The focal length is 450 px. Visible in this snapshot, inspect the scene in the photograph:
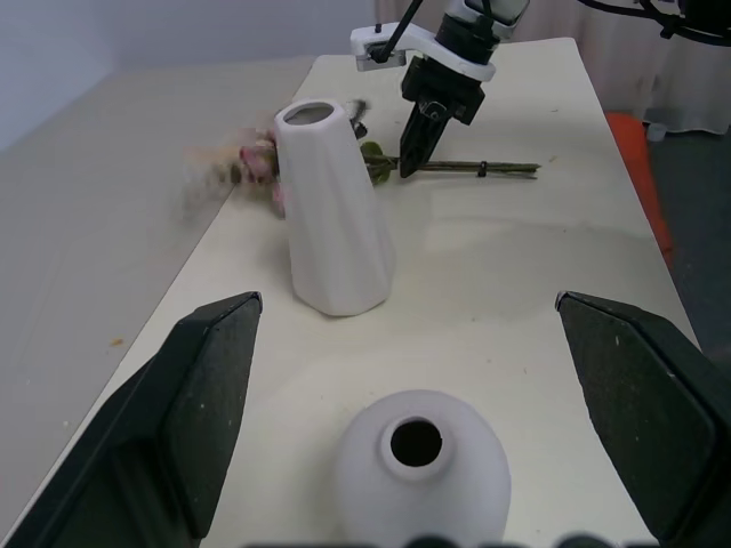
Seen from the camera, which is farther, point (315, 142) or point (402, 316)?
point (402, 316)

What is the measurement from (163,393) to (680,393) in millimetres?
74

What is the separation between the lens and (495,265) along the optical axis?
34.2 cm

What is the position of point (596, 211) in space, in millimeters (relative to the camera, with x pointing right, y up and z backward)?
(191, 54, -370)

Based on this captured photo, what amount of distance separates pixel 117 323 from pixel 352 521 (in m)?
0.27

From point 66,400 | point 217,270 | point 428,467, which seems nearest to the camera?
point 428,467

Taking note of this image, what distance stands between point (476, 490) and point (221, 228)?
338 mm

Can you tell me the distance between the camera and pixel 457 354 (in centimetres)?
29.0

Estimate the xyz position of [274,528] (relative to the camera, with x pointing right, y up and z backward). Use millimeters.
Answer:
(-47, -130, -229)

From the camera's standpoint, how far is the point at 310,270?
11.76 inches

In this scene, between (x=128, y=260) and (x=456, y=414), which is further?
(x=128, y=260)

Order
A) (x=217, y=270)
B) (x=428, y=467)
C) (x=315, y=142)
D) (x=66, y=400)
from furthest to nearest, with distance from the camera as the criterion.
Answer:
(x=217, y=270)
(x=66, y=400)
(x=315, y=142)
(x=428, y=467)

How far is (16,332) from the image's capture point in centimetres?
35.6

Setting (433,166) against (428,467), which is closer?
(428,467)

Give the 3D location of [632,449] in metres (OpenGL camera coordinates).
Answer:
(0.046, -0.030, -0.076)

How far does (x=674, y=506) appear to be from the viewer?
0.217 ft

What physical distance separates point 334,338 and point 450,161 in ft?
0.77

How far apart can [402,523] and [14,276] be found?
16.91 inches

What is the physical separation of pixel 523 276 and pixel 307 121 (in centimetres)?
18.8

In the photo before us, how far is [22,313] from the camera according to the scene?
37.1cm

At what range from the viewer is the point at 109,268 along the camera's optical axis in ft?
1.31

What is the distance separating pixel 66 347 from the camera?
34.0 centimetres

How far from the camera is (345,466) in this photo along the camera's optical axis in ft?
0.56
